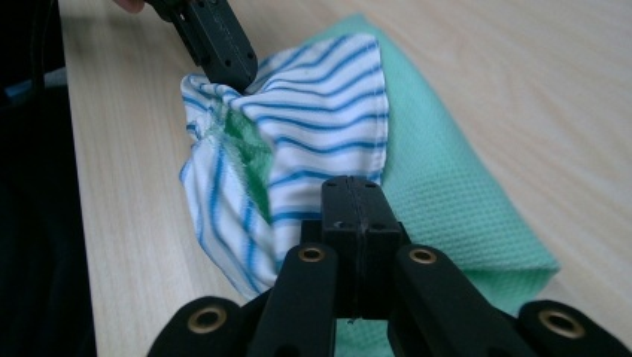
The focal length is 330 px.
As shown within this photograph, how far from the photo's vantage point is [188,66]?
0.23 meters

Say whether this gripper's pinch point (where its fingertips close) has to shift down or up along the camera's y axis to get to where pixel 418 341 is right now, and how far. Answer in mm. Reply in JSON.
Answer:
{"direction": "down", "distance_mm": 24}

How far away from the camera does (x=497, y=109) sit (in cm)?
18.3

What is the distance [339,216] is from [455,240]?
2.31 inches

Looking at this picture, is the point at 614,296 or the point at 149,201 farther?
the point at 149,201

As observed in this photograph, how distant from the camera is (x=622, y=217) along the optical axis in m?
0.14

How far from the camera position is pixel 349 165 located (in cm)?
14.7

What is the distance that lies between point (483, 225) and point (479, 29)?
0.17 meters

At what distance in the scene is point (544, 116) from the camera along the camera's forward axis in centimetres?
17.7

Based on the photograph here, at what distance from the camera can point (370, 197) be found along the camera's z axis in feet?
0.29

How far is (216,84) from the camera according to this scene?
0.16 meters

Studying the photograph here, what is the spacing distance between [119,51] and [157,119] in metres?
0.10

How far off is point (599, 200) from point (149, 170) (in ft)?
0.75

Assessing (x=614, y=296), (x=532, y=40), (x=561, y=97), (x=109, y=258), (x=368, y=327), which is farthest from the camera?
(x=532, y=40)

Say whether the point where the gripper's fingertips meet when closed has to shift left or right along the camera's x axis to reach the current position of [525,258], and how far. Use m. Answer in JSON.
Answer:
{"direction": "right", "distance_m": 0.060}

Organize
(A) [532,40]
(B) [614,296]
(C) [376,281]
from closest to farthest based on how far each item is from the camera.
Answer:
(C) [376,281] → (B) [614,296] → (A) [532,40]

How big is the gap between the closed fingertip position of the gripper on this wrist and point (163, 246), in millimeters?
96

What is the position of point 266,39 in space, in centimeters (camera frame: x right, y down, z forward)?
(-3.7, -10.3, 24.0)

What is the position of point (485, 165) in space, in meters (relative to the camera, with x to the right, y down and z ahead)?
(0.086, -0.006, 0.163)

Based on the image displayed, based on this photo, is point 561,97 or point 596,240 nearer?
point 596,240

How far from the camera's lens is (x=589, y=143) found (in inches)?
6.52

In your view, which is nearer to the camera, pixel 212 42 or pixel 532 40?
pixel 212 42

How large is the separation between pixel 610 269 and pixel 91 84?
1.038 feet

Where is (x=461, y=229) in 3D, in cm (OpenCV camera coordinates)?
(5.3, 1.9, 11.7)

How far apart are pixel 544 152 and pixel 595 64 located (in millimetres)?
83

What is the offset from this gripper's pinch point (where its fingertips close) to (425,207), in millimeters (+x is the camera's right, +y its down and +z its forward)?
(35, 5, 17)

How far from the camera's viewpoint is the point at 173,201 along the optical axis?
0.17 metres
